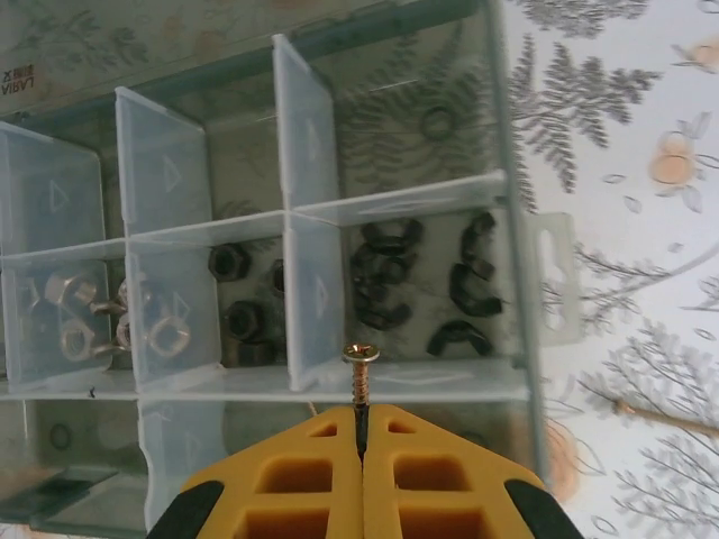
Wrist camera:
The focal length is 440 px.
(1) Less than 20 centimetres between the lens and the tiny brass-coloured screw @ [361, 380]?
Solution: yes
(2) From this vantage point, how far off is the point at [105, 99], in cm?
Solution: It's about 19.6 centimetres away.
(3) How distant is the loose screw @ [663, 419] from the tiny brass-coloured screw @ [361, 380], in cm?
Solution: Looks like 14.3 centimetres.
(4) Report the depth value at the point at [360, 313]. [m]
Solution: About 0.204 metres from the camera.
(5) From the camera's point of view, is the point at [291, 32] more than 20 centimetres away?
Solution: no
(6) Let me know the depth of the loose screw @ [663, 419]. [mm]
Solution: Roughly 168 millimetres from the viewpoint.
